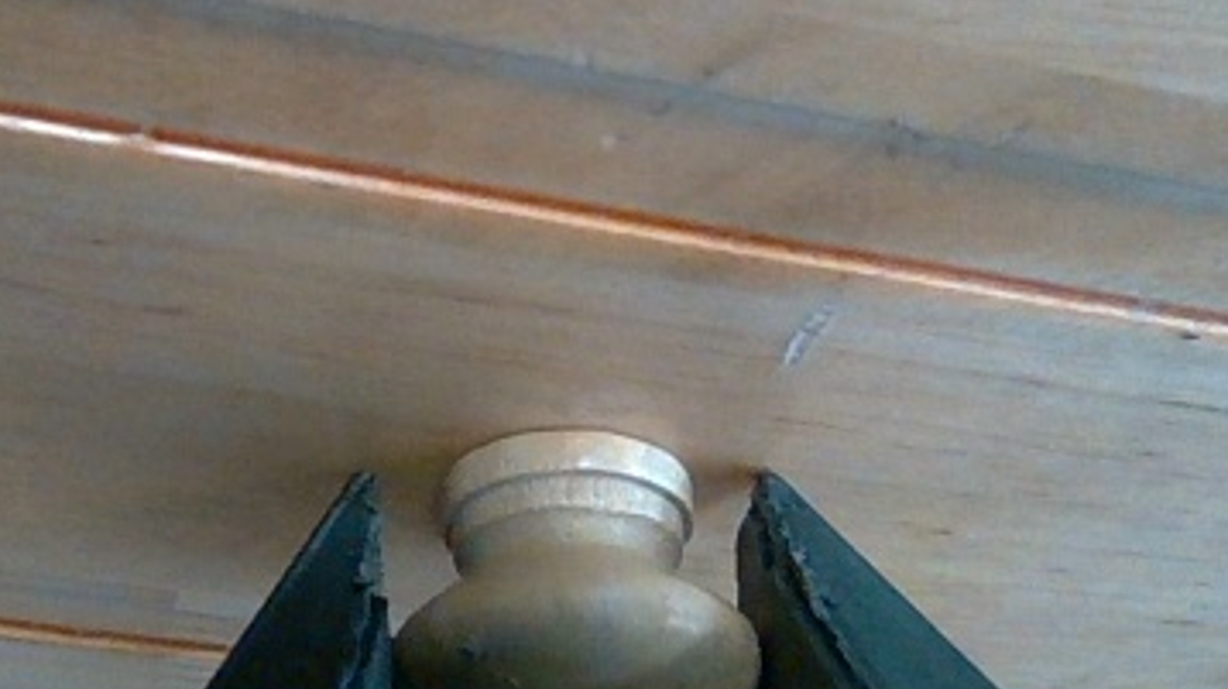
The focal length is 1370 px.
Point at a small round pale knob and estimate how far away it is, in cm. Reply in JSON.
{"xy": [567, 666], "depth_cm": 8.3}
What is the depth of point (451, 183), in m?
0.07
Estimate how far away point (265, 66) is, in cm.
6.8
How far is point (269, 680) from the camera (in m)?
0.07
